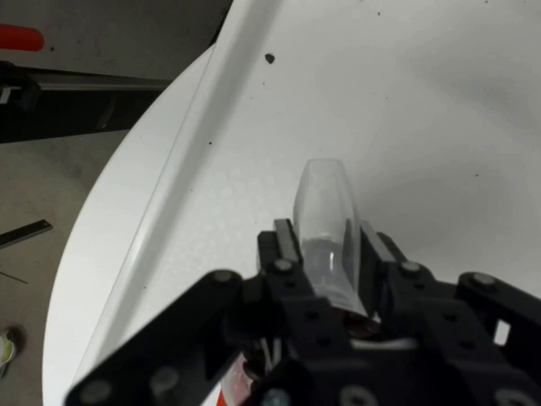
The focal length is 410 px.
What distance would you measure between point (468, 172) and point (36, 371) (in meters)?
1.733

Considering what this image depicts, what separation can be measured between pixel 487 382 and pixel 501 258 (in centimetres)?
22.4

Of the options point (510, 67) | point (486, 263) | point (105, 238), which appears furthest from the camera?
point (105, 238)

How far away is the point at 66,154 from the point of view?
1.279 metres

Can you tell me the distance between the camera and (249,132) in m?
0.298

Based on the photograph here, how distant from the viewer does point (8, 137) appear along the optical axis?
487mm

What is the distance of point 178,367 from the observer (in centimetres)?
9.1

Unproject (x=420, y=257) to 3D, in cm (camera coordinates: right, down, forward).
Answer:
(10.1, 3.7, 28.8)

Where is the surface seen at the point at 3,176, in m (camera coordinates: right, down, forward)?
(-0.921, -0.092, 1.367)

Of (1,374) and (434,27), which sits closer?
(434,27)

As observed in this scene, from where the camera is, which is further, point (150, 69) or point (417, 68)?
point (150, 69)

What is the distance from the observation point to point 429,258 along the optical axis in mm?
286

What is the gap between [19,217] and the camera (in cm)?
138.2

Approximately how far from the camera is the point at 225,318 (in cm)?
11.3

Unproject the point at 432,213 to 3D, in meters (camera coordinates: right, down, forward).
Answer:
(0.106, 0.007, 0.280)

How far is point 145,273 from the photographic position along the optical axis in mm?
339

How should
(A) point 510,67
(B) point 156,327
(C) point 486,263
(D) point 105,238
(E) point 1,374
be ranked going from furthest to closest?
(E) point 1,374 > (D) point 105,238 > (C) point 486,263 > (A) point 510,67 > (B) point 156,327

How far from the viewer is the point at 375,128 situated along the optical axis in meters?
0.277

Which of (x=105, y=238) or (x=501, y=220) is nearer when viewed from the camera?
(x=501, y=220)

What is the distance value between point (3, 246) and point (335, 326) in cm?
46.4

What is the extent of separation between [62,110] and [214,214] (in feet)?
1.136

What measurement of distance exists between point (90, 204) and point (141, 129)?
8.6 cm

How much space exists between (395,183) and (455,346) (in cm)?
19.9
